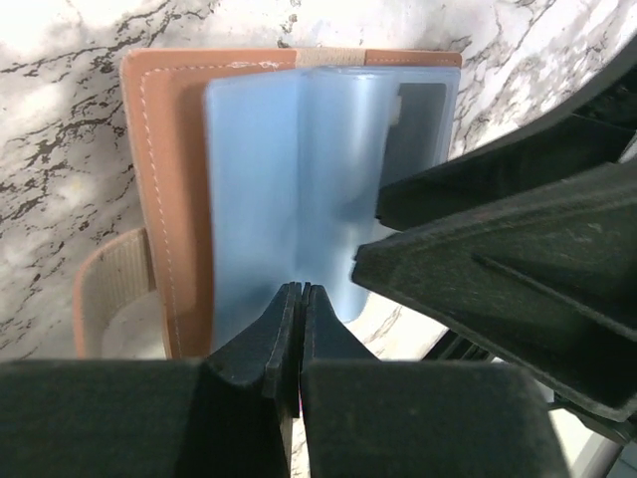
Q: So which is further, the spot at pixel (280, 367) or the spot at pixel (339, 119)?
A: spot at pixel (339, 119)
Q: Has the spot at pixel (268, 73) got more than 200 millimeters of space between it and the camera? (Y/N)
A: N.
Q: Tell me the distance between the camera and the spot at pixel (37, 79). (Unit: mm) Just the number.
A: 94
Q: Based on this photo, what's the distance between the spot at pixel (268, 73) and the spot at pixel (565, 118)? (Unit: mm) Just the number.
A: 102
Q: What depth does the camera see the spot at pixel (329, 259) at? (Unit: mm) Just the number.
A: 149
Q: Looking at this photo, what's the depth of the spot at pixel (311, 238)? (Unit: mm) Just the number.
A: 144
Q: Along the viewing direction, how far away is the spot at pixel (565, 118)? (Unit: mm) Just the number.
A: 133
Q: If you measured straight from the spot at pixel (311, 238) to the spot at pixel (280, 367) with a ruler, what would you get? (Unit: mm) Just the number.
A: 77
